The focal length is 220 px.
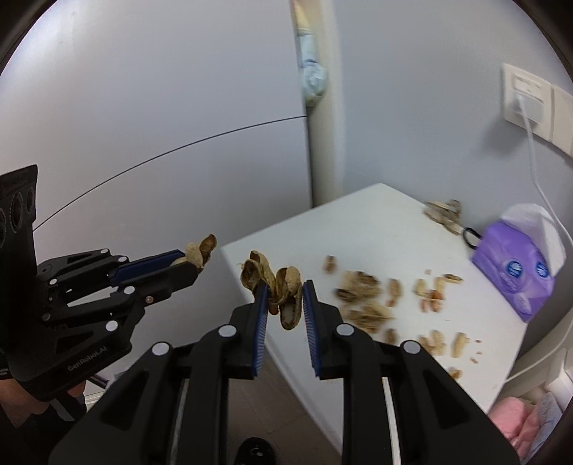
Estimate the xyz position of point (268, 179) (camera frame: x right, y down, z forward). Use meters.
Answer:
(-0.035, -0.125, 0.466)

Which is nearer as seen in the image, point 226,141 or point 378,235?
point 378,235

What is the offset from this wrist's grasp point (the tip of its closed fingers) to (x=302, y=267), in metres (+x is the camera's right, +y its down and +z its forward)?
(0.021, 0.001, 0.137)

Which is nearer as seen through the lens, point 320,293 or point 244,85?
point 320,293

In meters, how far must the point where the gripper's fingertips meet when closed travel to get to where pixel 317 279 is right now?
0.126

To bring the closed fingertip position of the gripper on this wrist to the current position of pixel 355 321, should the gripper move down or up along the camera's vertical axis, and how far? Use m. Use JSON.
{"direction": "down", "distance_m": 0.047}

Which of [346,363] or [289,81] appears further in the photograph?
[289,81]

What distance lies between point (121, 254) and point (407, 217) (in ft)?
1.781

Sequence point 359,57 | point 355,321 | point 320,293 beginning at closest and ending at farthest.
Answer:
point 355,321
point 320,293
point 359,57

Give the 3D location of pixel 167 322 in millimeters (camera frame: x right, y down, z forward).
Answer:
(-326, 239, 515)

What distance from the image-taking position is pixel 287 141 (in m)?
0.442

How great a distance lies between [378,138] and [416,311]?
33.8cm

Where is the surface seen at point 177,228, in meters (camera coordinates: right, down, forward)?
(-0.216, -0.017, 0.408)

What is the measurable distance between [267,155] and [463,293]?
42.2 centimetres

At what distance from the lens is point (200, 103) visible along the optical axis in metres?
0.311

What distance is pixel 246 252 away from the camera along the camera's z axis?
302 mm

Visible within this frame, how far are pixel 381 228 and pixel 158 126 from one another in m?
0.401

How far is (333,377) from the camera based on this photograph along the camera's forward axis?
0.065 m

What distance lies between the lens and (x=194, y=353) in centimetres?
6.3

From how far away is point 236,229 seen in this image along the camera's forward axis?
48.8cm

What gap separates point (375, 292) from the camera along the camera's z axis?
21.8cm

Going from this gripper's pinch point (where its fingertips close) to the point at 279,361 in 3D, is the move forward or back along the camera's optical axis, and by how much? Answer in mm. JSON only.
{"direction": "forward", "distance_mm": 49}

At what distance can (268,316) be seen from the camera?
8.59 inches

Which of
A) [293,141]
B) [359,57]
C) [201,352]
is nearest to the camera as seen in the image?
[201,352]

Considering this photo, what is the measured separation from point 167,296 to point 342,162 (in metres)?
0.481

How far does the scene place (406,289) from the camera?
21.7 cm

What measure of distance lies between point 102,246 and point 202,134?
0.298 m
